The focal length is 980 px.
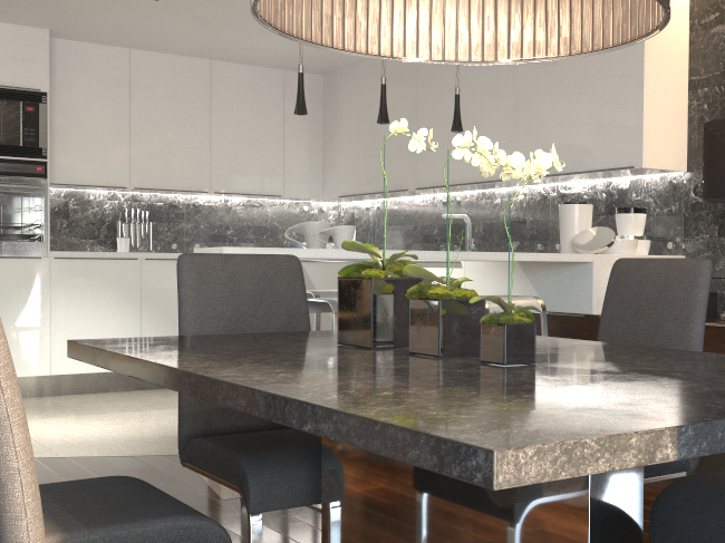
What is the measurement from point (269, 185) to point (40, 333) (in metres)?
2.11

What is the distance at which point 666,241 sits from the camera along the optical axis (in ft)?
17.7

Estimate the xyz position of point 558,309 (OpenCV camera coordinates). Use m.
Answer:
(1.05, 0.20, 5.19)

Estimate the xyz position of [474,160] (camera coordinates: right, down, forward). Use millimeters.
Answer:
(231, -229, 2009)

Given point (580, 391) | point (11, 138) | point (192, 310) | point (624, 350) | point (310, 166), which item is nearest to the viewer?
point (580, 391)

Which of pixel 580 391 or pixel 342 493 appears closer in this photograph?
pixel 580 391

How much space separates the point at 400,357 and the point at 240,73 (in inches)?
251

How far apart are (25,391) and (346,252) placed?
3.62 m

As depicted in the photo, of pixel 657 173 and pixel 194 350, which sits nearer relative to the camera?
pixel 194 350

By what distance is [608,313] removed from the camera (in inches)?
109

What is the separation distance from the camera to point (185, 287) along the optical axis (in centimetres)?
275

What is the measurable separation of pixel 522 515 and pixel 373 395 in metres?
0.44

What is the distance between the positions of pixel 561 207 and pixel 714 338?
4.42ft

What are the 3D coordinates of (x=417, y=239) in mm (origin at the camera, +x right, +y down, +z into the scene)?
(434, -251, 7648)

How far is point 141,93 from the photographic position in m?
7.57

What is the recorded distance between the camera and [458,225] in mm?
7168

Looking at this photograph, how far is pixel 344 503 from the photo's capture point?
2.17 meters

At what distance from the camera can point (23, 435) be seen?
100 centimetres

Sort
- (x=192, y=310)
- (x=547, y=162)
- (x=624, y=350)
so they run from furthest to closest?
(x=192, y=310)
(x=624, y=350)
(x=547, y=162)

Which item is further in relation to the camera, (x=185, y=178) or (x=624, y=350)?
(x=185, y=178)

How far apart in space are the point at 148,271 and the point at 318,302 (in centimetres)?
356

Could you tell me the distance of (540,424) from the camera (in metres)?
1.10

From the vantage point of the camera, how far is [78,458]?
484 centimetres
